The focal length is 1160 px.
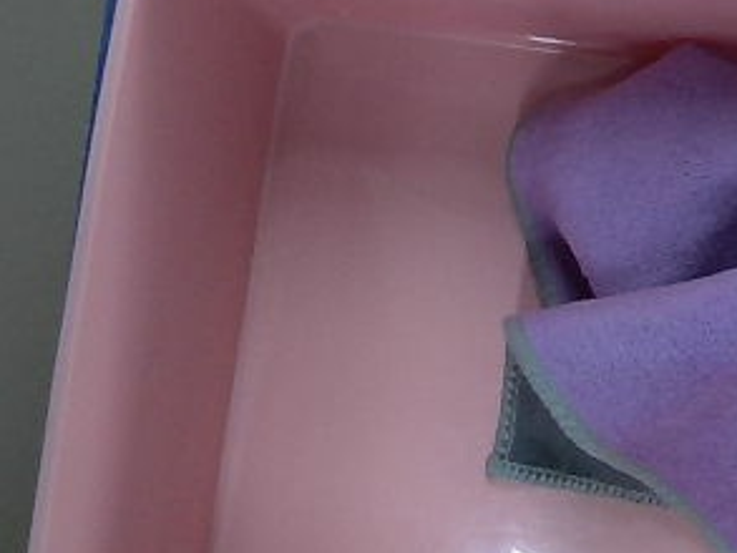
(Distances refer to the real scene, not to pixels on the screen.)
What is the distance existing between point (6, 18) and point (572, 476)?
23.4 centimetres

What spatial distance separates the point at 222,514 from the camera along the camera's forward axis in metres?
0.374

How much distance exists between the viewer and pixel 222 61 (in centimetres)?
32.9

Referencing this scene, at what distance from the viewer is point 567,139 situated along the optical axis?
322 mm

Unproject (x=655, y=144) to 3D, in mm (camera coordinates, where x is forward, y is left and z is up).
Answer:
(307, -77, 36)

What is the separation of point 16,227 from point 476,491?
0.560 ft

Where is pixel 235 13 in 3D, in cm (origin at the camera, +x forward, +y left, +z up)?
(33.0, 3.7, 7.3)

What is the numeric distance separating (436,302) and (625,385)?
88 mm

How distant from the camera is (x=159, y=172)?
0.998 ft

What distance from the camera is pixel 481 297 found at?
360 mm

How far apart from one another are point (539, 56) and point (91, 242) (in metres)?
0.153

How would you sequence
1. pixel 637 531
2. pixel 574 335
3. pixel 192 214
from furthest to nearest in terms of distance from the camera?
pixel 637 531 > pixel 192 214 > pixel 574 335

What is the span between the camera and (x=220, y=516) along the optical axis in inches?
14.73

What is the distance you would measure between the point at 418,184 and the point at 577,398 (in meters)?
0.101

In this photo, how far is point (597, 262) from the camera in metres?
0.314

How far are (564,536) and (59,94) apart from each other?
0.214 meters

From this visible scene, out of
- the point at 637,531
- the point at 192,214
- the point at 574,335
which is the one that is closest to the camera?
the point at 574,335

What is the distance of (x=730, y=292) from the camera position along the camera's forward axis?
27.8 cm

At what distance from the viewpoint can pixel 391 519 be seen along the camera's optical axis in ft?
1.195

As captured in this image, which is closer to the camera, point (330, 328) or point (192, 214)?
point (192, 214)

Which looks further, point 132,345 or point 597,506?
point 597,506

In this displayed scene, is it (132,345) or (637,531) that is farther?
(637,531)

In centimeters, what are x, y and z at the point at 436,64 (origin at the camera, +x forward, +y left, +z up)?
(36.5, -2.1, 6.7)
